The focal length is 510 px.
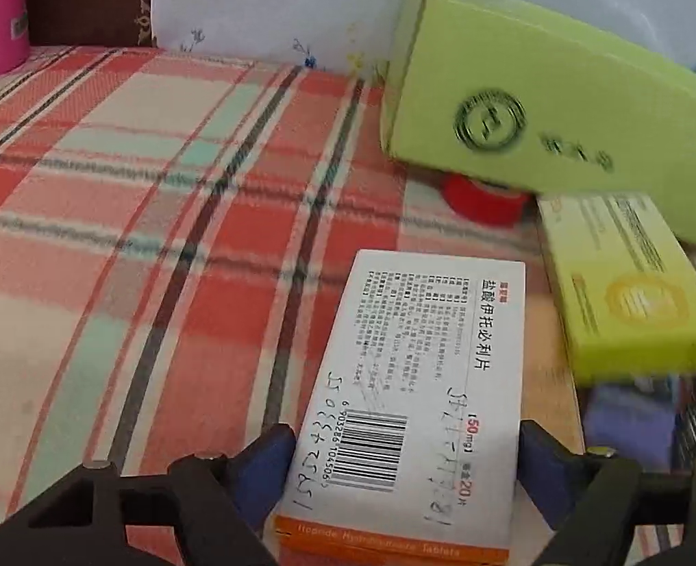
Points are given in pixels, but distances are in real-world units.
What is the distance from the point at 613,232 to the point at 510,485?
0.515ft

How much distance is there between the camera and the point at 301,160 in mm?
274

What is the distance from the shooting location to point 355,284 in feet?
0.58

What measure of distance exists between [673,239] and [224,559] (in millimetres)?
234

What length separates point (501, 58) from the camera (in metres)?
0.21

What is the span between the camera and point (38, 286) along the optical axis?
19.0 centimetres

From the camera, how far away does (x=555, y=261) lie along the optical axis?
0.702ft

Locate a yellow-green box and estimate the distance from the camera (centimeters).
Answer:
(631,283), 19.0 centimeters

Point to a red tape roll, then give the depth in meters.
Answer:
(483,197), 0.257 meters

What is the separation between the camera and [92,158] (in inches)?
9.94

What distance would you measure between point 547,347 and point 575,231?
77 millimetres

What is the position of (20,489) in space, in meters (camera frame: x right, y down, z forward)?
(-0.113, 0.066, 0.135)

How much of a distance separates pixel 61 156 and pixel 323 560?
0.25 meters

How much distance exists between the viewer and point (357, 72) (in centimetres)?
38.2

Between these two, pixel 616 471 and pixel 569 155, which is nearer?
pixel 616 471

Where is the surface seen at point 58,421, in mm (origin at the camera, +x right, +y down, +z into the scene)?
(-104, 47, 155)

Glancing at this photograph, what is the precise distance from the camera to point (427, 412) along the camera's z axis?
13.4cm

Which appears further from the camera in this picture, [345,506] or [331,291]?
[331,291]

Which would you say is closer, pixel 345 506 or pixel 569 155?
pixel 345 506
